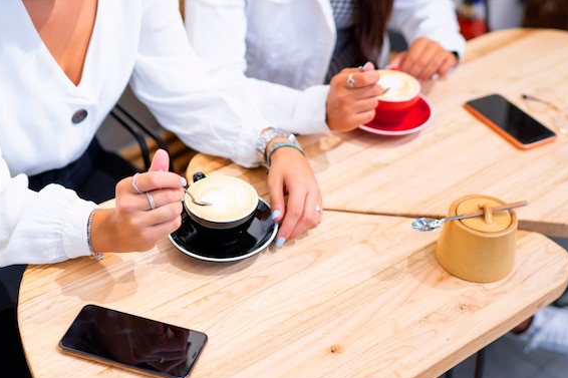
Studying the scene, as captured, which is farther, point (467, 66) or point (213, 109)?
point (467, 66)

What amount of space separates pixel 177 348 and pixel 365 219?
46 cm

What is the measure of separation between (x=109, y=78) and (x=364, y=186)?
0.60m

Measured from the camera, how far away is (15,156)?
4.36 feet

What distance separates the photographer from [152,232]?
3.53ft

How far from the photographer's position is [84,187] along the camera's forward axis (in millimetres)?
1602

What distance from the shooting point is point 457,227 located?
1.09 meters

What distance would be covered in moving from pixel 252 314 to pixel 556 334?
4.62 feet

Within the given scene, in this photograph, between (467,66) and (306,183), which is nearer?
(306,183)

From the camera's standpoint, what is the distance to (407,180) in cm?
136

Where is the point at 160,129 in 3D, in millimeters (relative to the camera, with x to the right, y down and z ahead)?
(-510, -244, 2642)

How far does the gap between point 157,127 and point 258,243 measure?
1561mm

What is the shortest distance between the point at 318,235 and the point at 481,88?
2.36 feet

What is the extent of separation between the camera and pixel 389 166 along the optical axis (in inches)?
55.3

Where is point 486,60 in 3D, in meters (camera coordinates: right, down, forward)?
(0.57, -0.36, 1.79)

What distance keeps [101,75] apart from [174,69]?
0.62 feet

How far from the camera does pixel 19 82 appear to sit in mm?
1238

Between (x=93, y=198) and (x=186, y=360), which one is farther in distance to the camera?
(x=93, y=198)

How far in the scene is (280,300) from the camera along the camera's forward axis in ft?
3.60

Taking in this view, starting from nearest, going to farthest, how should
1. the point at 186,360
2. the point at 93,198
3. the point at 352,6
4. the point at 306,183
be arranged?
1. the point at 186,360
2. the point at 306,183
3. the point at 93,198
4. the point at 352,6

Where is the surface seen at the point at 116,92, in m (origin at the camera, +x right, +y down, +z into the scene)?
(-0.38, -0.22, 1.46)

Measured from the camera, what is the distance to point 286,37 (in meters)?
1.85

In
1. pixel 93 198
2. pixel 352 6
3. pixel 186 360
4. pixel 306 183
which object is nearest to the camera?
pixel 186 360
